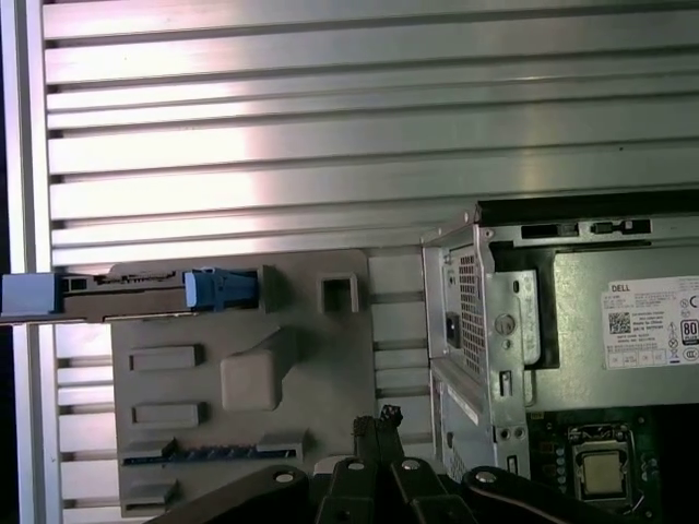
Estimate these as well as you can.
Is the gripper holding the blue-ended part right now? No, it's still on the plate.
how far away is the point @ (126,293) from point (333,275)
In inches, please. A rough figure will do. ~6 in.
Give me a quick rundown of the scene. Looking down at a slatted metal surface with a grey fixture plate on the left that has several raised holders and a long blue-ended part on it. An open Dell computer chassis is on the right, with its metal-cased power supply and part of a green circuit board showing. The dark gripper fingers come in from the bottom.
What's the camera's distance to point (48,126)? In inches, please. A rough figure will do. ~15 in.
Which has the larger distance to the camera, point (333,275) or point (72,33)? Point (72,33).
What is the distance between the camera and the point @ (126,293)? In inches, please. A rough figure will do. ~8 in.
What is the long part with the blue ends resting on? It's sitting on the grey fixture plate, with one end sticking out past the plate's left edge.
